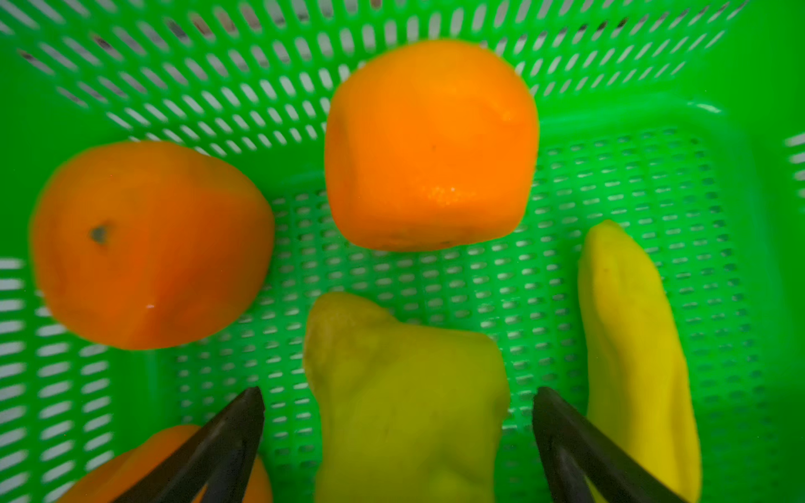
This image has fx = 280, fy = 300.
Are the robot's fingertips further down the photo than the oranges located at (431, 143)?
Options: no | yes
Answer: yes
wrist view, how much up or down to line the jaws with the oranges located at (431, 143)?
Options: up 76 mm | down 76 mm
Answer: up 76 mm
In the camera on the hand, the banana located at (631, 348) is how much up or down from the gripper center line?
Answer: Up 8 mm.
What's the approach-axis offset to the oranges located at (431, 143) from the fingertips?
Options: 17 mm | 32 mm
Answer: 17 mm
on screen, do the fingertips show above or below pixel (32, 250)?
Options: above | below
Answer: below
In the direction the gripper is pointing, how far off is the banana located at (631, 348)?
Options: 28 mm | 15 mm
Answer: 15 mm
